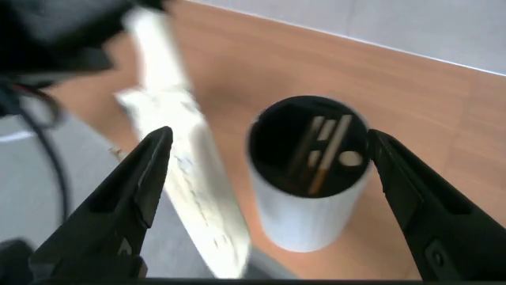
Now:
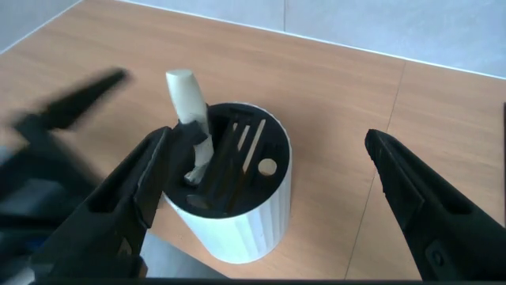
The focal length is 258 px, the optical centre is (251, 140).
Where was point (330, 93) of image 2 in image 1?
[393, 99]
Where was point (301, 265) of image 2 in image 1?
[358, 264]
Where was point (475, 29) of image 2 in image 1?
out of view
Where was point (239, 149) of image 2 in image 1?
[319, 140]
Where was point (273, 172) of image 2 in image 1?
[354, 164]
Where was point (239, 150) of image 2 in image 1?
[319, 141]
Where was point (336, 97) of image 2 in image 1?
[399, 104]
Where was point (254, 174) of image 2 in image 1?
[336, 165]
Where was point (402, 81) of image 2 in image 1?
[473, 92]
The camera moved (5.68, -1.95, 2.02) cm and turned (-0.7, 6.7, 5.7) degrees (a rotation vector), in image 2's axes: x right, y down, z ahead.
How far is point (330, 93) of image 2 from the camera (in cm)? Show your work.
In image 1: (393, 99)
Lens distortion: small
With the camera's turn undone = (393, 99) rotated by (0.7, -6.7, -5.7) degrees = (352, 86)
Shift in x = 352 − 330 = 22 px
Pixels from centre = 352 − 251 = 101 px
Depth = (focal length × move right − pixels from centre × move ahead) ÷ shift = (258 × 5.68 − 101 × 2.02) ÷ 22 = (1465.44 − 204.02) ÷ 22 = 1261.42 ÷ 22 = 57.3 cm
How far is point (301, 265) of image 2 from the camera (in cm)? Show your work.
In image 1: (358, 264)
Lens distortion: small
With the camera's turn undone = (358, 264) rotated by (0.7, -6.7, -5.7) degrees = (335, 246)
Shift in x = 335 − 301 = 34 px
Pixels from centre = 335 − 251 = 84 px
Depth = (focal length × move right − pixels from centre × move ahead) ÷ shift = (258 × 5.68 − 84 × 2.02) ÷ 34 = (1465.44 − 169.68) ÷ 34 = 1295.76 ÷ 34 = 38.1 cm
